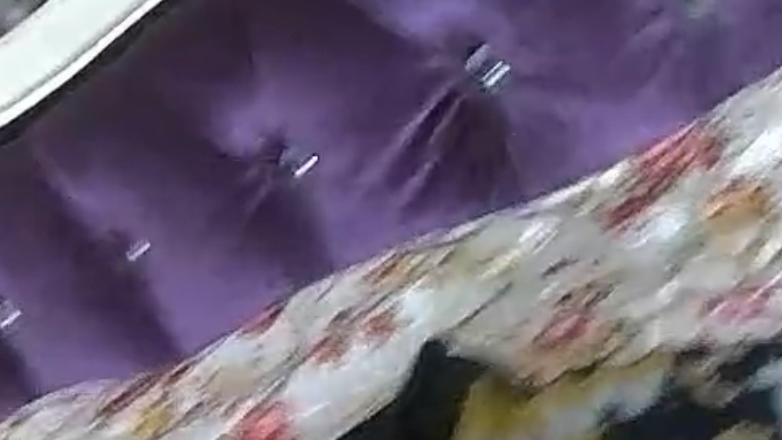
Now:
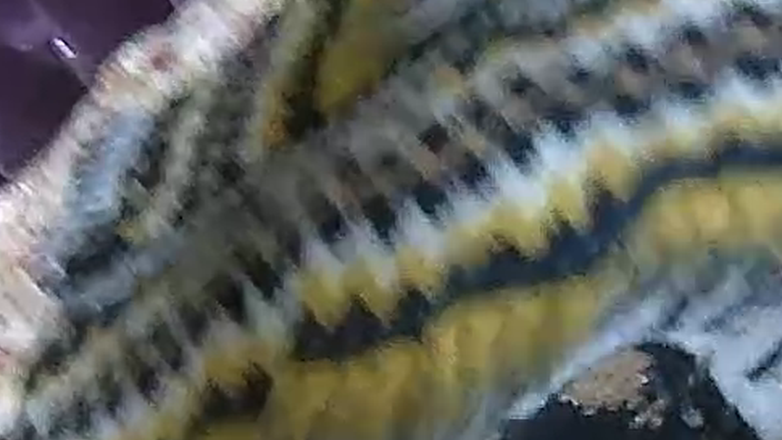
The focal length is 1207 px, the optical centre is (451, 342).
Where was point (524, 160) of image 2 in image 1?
out of view
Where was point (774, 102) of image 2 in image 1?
out of view
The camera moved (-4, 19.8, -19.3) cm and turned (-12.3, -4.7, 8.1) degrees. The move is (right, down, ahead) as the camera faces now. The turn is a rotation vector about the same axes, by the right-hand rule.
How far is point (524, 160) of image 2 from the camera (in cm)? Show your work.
In image 1: out of view, so can't triangulate
Depth ~ 29.7 cm
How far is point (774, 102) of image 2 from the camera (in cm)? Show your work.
In image 1: out of view, so can't triangulate
Depth ~ 25.4 cm
